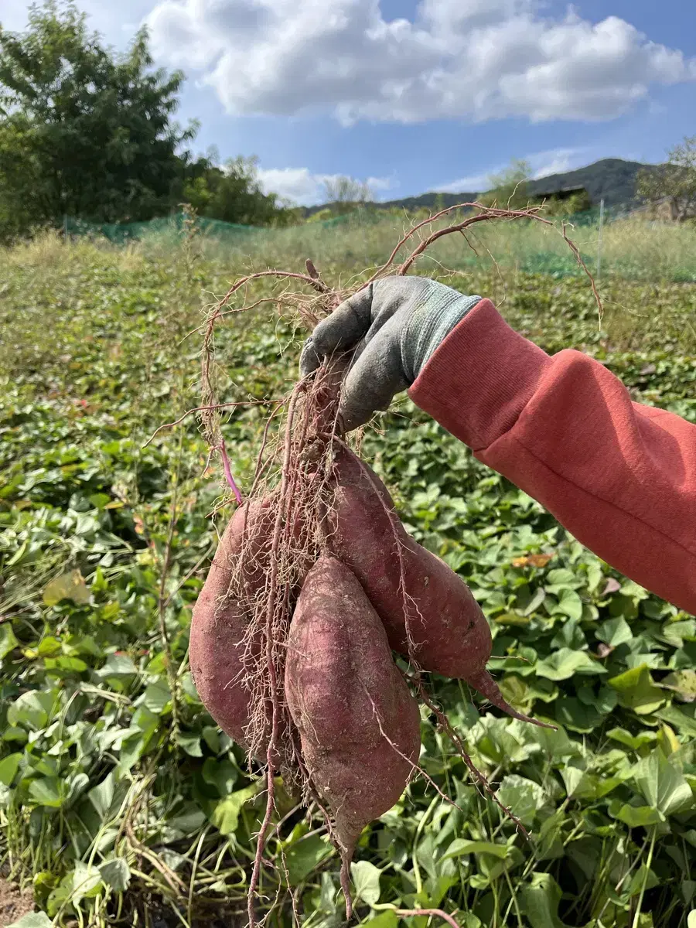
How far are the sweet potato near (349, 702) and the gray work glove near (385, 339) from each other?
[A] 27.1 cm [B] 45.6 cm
A
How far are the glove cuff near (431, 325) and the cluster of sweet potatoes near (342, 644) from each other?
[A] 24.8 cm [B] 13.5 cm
A
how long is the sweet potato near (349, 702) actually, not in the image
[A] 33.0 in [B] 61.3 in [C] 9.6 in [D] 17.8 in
C
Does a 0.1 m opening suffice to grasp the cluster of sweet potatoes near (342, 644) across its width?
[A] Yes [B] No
B
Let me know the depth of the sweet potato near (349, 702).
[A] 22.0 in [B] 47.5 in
A
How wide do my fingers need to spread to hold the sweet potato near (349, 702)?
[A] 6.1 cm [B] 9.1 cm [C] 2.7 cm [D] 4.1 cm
B
